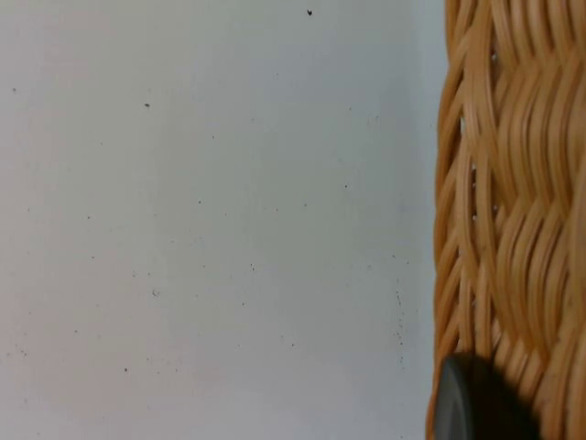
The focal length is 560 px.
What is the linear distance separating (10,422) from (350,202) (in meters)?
0.183

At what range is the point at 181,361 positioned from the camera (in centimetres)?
25.6

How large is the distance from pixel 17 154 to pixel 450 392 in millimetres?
192

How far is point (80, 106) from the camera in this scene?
0.235m

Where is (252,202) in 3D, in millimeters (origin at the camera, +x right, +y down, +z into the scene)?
(-21, -14, 270)

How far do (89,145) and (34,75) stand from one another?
3.4 cm

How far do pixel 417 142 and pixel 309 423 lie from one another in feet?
0.532

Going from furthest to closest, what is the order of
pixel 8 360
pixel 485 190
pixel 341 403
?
1. pixel 341 403
2. pixel 8 360
3. pixel 485 190

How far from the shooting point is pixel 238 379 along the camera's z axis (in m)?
0.268

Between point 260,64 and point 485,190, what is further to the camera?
point 260,64

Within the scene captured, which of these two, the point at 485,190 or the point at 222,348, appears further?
the point at 222,348

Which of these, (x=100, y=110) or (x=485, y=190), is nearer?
(x=485, y=190)

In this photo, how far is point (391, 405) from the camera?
12.19 inches

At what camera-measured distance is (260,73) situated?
0.271m

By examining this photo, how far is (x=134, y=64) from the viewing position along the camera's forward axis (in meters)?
0.245

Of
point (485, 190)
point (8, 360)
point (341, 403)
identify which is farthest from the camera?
point (341, 403)

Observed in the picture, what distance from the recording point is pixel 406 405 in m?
0.314

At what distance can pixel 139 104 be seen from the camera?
24.6 cm

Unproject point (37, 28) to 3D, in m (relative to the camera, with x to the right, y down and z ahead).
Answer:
(-0.104, -0.081, 0.228)

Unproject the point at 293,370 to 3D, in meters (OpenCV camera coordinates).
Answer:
(-0.002, 0.070, 0.281)

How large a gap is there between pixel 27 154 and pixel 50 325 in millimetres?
70

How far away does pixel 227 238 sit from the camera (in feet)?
0.868

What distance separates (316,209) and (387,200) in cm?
4.6
